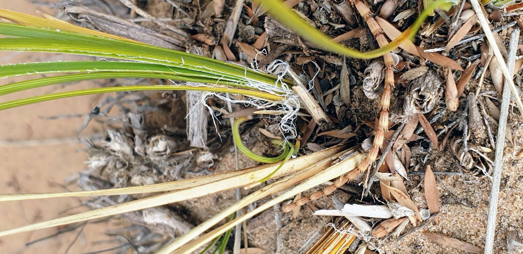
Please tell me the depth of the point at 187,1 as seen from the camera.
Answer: 0.142 m
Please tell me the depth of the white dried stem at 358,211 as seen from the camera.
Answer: 0.115 m
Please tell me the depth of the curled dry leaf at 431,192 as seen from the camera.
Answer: 0.111 m
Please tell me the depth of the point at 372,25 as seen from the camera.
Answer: 0.097 m
